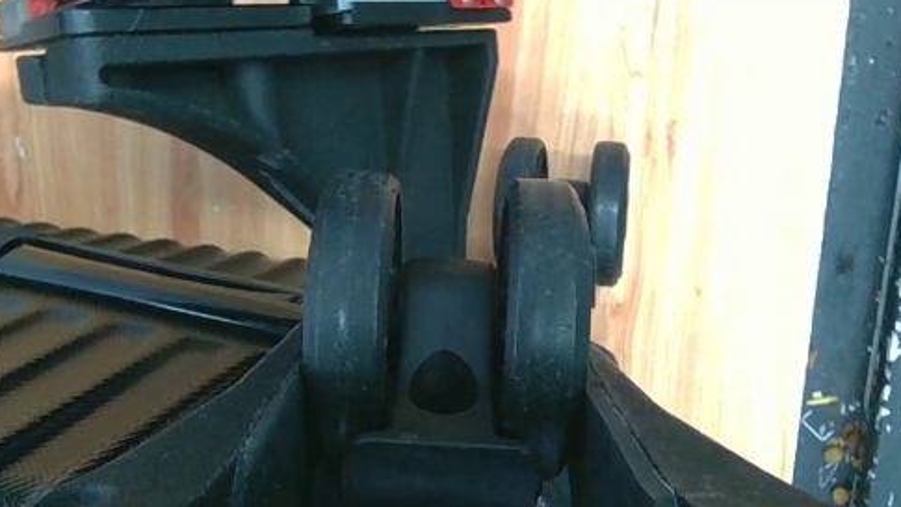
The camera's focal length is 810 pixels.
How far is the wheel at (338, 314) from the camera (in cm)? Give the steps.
True span ≈ 1.3 cm
Edges: (302, 312), (393, 317)
Span in the image = √((393 − 302)² + (317 − 312)²) = 91 px
Distance = focal length × true span / span in the image = 810 × 1.3 / 91 = 11.6 cm
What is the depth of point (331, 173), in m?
0.19
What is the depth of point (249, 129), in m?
0.17
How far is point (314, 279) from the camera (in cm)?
11.5
